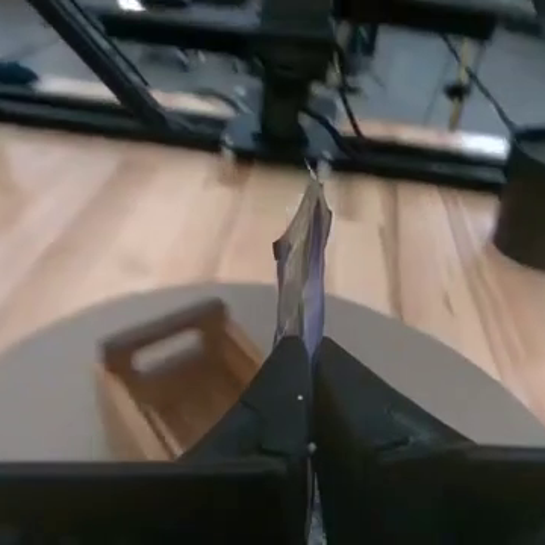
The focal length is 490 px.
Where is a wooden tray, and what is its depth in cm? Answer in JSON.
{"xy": [179, 364], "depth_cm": 27.2}
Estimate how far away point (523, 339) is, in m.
0.361
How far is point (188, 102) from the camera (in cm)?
65.7
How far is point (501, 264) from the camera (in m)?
0.438
